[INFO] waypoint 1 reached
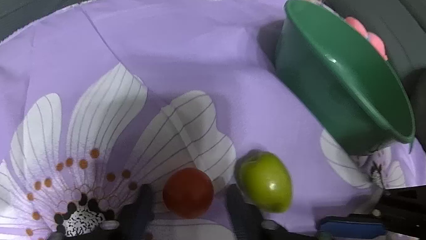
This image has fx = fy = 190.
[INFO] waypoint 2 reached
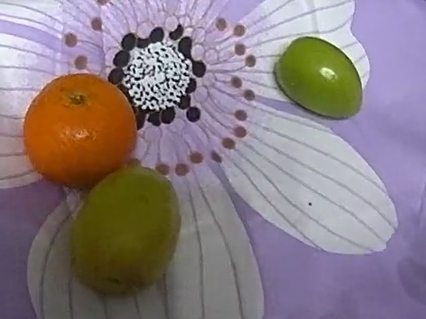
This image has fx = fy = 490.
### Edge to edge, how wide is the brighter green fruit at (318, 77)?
The brighter green fruit at (318, 77) is approximately 4.5 centimeters in width.

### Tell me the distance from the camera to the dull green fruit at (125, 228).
The estimated depth of the dull green fruit at (125, 228) from the camera is 14.6 centimeters.

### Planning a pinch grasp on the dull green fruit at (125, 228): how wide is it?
The real-world width of the dull green fruit at (125, 228) is close to 3.4 centimeters.

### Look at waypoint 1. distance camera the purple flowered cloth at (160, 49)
Looking through the camera, the purple flowered cloth at (160, 49) is about 18.8 centimeters away.

